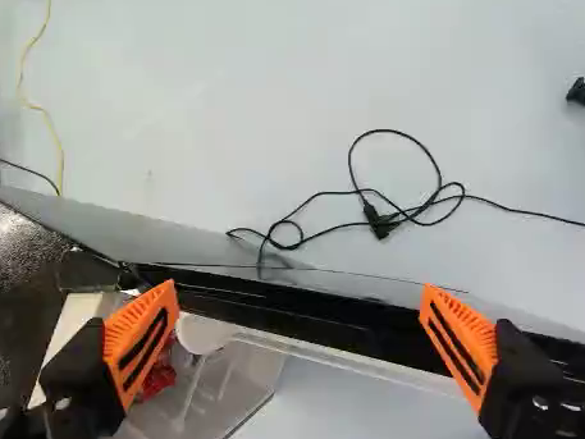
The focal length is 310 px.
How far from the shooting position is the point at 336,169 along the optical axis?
3.667ft

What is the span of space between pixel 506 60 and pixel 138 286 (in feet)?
4.007

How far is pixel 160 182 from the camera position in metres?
1.401

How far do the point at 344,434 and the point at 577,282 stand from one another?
0.812 metres

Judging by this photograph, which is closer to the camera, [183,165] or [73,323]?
[73,323]

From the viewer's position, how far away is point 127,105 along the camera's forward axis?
1.568 meters

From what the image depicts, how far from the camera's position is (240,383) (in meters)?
0.942

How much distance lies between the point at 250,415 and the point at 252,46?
140.2 centimetres

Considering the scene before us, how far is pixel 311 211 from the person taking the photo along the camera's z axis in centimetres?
112.5

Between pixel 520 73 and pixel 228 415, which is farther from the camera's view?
pixel 520 73

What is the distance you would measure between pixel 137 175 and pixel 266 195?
689 mm

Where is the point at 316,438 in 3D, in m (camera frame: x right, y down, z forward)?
(0.079, 0.702, 0.968)

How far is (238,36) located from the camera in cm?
138.3

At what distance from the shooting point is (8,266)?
1.328 feet

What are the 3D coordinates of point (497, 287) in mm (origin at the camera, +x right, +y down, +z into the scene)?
(606, 201, 888)

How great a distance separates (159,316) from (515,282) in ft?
3.356

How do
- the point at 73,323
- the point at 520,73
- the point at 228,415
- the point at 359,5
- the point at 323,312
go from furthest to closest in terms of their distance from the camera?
1. the point at 359,5
2. the point at 520,73
3. the point at 228,415
4. the point at 73,323
5. the point at 323,312

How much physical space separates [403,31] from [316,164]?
22.69 inches

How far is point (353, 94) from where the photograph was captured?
1141 mm

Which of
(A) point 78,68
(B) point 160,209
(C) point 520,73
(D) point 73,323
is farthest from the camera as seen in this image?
(A) point 78,68

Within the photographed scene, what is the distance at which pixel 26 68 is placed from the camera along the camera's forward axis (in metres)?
1.979

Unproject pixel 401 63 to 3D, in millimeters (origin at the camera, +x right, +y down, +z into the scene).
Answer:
(391, -560, 1096)

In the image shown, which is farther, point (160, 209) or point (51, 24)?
point (51, 24)
